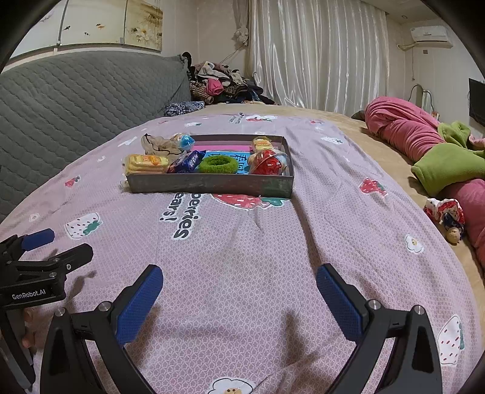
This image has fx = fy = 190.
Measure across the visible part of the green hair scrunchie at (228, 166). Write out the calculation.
Actual size ~ 7.0 cm
Edges: (200, 164), (238, 164)
Apparent size = 238 - 200 = 38 px
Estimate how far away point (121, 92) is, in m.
0.71
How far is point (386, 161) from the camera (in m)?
0.43
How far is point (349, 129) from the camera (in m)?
0.76
